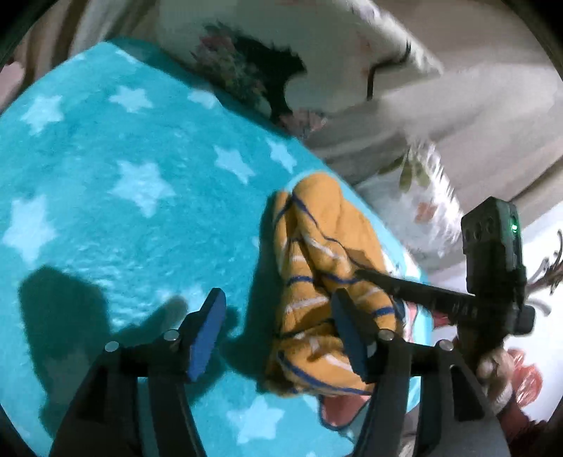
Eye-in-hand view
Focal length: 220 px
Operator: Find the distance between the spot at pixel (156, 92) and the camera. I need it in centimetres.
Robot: About 18.8 centimetres from the camera.
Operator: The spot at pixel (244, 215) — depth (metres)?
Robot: Roughly 0.224 metres.
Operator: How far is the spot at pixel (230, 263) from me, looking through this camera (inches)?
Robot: It's about 7.6 inches away.
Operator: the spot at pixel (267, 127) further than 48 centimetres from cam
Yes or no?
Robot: No.
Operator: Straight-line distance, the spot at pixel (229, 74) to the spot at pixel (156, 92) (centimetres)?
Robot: It comes to 10.3 centimetres.
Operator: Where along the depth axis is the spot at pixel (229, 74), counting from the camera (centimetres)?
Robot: It's roughly 23.0 centimetres from the lens.
